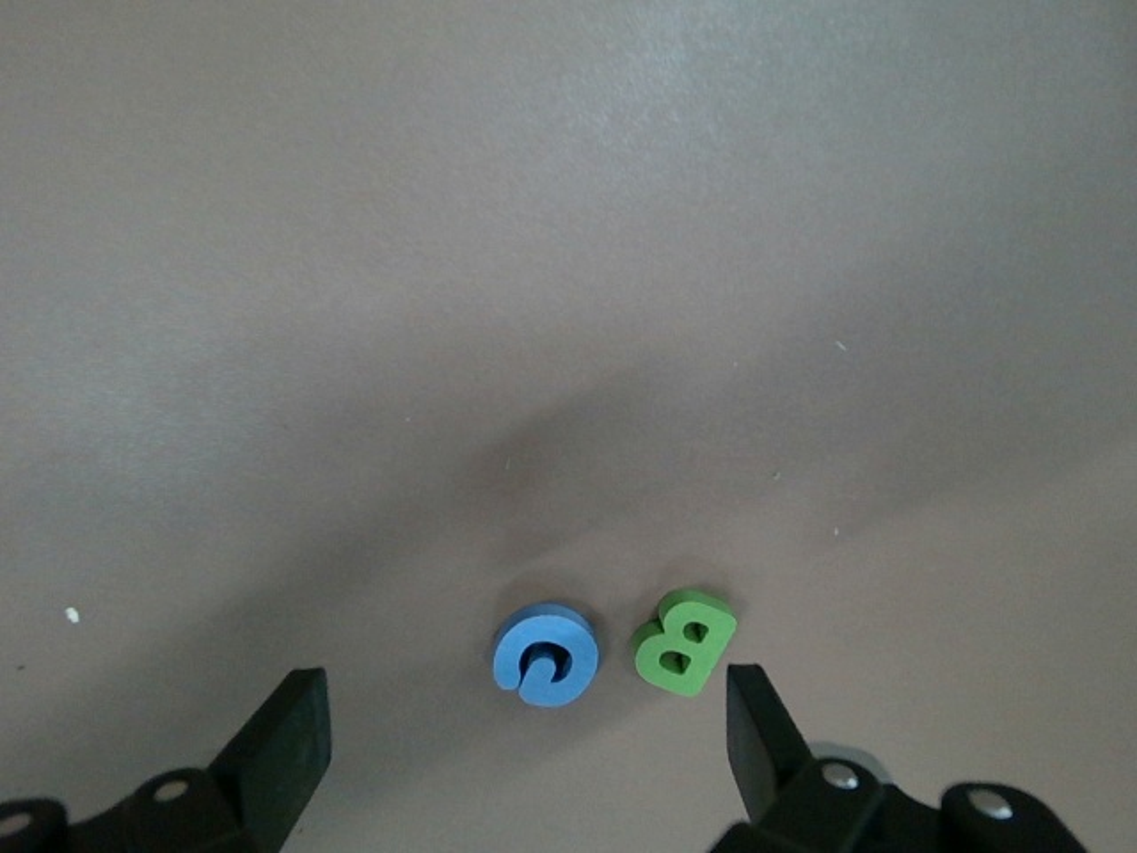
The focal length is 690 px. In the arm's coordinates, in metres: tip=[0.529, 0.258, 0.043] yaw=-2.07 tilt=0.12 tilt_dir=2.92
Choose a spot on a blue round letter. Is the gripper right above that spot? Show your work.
Blue round letter: at (540, 654)
Going straight down, the gripper lands at: (530, 587)
Gap right in the picture ~ 0.003 m
Gap up in the picture ~ -0.020 m
Picture right, in the arm's axes = (cos(yaw), sin(yaw)) = (cos(-2.07), sin(-2.07)) = (-0.479, -0.878)
Picture up, in the arm's axes = (-sin(yaw), cos(yaw)) = (0.878, -0.479)
Move = gap right * picture right + gap up * picture up = 0.003 * (-0.479, -0.878) + (-0.020) * (0.878, -0.479) = (-0.019, 0.007) m
New position = tip + move = (0.529, 0.258) + (-0.019, 0.007) = (0.510, 0.265) m
Length of the move = sqrt((-0.019)**2 + 0.007**2) = 0.02025 m
Lined up (within 0.02 m)? 0.02025 >= 0.02, so no
